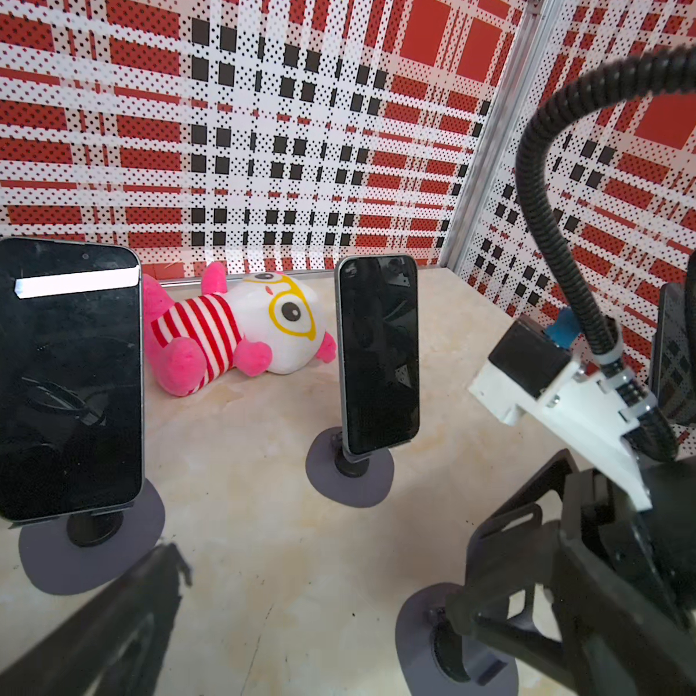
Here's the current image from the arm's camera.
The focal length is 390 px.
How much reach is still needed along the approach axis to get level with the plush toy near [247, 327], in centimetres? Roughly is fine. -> About 30 centimetres.
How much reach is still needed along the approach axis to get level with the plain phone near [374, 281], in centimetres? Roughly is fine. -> About 22 centimetres.
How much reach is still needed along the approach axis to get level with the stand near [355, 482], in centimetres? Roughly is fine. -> About 20 centimetres.
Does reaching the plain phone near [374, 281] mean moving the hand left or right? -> Right.
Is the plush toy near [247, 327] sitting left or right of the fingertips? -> Left.
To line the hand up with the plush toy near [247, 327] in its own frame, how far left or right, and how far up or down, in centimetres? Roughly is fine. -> Left 11 centimetres, down 7 centimetres.
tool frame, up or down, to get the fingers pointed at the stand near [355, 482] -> Down.
